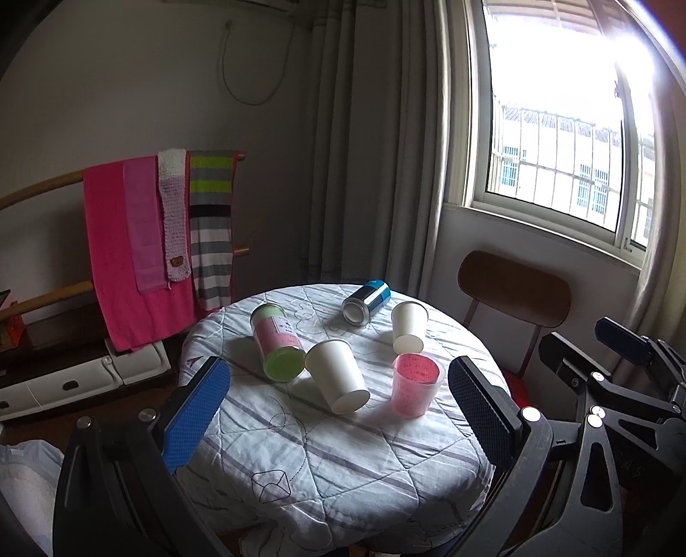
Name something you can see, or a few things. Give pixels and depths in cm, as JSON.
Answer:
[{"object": "blue can", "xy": [365, 301], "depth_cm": 51.1}, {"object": "pink-and-green canister", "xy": [278, 347], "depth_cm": 34.5}, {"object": "round cloth-covered table", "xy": [365, 463], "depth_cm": 24.5}, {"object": "brown-backed chair", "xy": [515, 296], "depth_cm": 76.0}, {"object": "upright pink plastic cup", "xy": [415, 390], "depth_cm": 29.1}]

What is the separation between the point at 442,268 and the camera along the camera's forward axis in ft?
3.463

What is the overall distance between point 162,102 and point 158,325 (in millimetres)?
1116

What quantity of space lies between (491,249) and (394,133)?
24.12 inches

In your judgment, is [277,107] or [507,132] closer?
[507,132]

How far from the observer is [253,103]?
4.031ft

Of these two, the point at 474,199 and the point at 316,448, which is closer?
the point at 316,448

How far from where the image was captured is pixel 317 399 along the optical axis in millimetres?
337

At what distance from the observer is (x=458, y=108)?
2.654 ft

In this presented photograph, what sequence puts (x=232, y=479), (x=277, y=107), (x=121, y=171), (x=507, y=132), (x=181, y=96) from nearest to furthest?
(x=232, y=479)
(x=121, y=171)
(x=507, y=132)
(x=181, y=96)
(x=277, y=107)

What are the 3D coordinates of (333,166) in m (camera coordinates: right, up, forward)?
(-0.016, 0.581, 1.234)

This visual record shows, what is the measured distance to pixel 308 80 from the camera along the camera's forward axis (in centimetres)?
138.4

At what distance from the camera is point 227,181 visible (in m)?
1.057

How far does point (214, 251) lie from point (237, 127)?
74.7cm

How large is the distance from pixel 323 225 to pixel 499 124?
103.7 cm

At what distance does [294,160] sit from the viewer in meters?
1.542

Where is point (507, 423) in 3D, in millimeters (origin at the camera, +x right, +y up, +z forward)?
(53, -44, 60)

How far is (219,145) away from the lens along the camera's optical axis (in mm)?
1199
